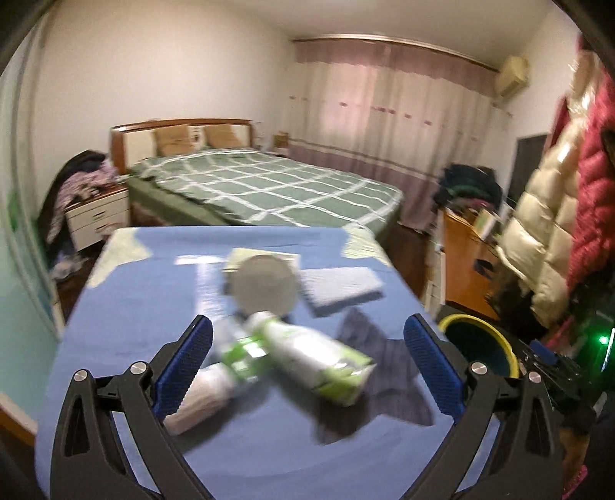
What distance separates the round grey tub located at 265,285 from the camera? Roughly is fine. 32 centimetres.
Distance of the blue table located at 115,346 relative to the round grey tub located at 265,285? Roughly is fine. 24 centimetres.
Distance of the blue table located at 115,346 from the lens? Roughly is fine. 22 centimetres.
Distance of the point at 254,53 from the lens? Roughly is fine. 233 centimetres.
I need to know if the white bottle located at 204,396 is closer than 8.3 centimetres to the camera. Nope.
If you measured from the camera, would the point at 104,293 or the green-and-white tube located at 308,350 be closer? The green-and-white tube located at 308,350.
